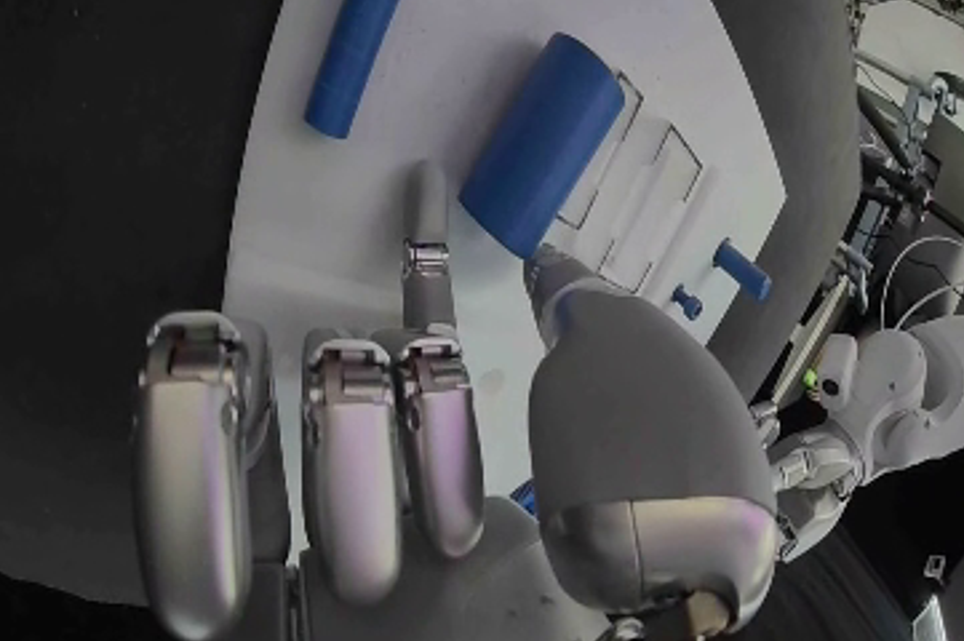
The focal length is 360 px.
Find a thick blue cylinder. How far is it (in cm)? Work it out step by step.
Position in the image: (540, 140)
Edge pixels: (501, 119), (582, 170)
Size in pixels = √((582 − 501)² + (170 − 119)²) = 96 px
Real size ≈ 3.1 cm
Distance = focal length × real size / size in pixels = 360 × 3.1 / 96 = 11.6 cm
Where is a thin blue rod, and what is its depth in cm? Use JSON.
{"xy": [361, 28], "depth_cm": 8.4}
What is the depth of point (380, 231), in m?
0.129
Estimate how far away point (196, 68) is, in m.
0.081
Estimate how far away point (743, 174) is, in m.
0.219
